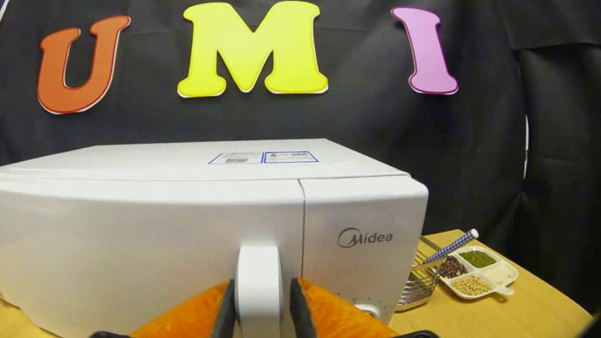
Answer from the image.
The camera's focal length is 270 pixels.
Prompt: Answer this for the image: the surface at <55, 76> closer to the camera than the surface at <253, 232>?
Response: no

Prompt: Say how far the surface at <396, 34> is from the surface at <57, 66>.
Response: approximately 919mm

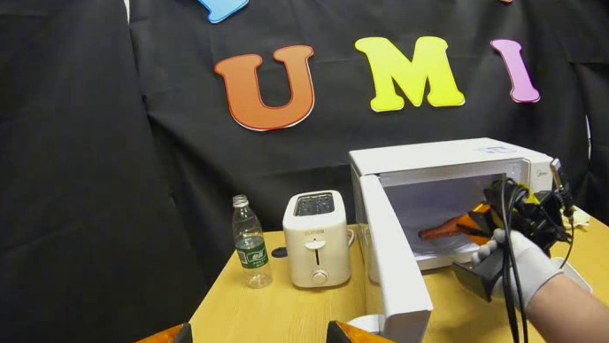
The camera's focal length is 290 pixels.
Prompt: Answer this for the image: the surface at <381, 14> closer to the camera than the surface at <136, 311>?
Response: no

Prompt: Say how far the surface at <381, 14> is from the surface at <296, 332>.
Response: approximately 1045mm

